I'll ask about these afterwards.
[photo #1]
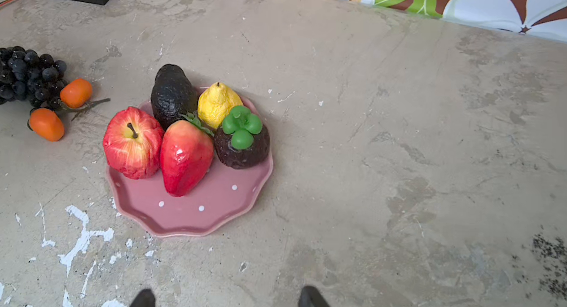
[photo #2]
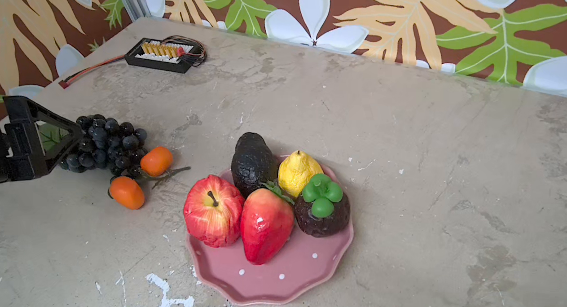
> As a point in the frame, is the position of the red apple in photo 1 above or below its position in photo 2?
Above
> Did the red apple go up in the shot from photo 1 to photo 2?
No
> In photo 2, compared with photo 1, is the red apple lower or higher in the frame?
Lower
